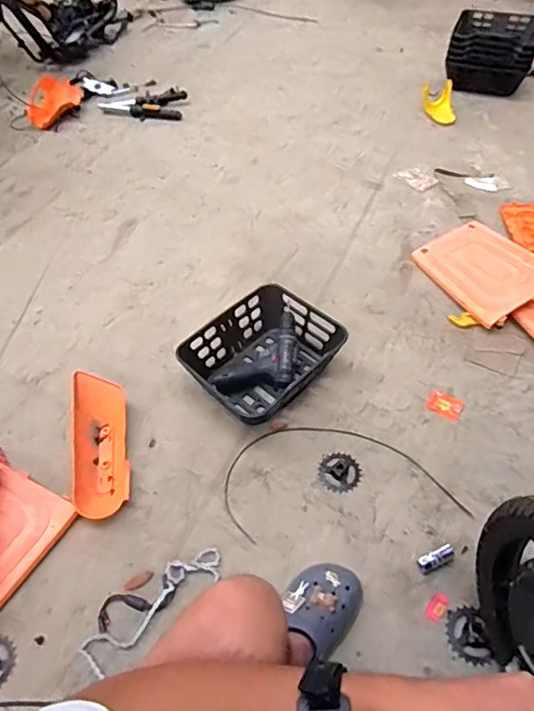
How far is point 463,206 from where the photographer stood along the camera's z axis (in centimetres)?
158.7

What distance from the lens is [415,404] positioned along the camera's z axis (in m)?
1.126

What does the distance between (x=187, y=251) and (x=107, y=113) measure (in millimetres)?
1005

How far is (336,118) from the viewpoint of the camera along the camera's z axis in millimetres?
1959

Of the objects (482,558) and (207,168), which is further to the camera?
(207,168)

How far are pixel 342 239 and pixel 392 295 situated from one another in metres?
0.274

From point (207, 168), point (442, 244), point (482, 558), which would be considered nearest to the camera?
point (482, 558)

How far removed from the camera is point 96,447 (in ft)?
3.523

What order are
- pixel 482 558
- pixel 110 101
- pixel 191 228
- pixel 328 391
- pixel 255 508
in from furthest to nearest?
pixel 110 101, pixel 191 228, pixel 328 391, pixel 255 508, pixel 482 558

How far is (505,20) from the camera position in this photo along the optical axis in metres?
2.019

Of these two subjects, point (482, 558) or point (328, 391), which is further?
point (328, 391)

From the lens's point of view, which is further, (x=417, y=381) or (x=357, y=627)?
(x=417, y=381)

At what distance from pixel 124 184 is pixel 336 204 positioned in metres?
0.746

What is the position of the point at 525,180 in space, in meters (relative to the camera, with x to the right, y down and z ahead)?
(0.865, -0.586, 1.662)

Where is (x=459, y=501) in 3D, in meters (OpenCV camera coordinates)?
(0.380, 0.288, 0.979)

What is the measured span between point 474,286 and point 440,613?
81.6cm

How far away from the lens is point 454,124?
6.190ft

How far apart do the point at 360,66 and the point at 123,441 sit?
2.062 metres

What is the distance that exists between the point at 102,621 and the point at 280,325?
2.348ft

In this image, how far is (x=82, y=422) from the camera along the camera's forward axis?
1.103 metres

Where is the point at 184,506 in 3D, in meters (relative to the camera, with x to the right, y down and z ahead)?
(-0.165, 0.304, 0.994)

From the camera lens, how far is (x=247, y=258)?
4.826 feet

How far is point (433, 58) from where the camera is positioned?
2339mm
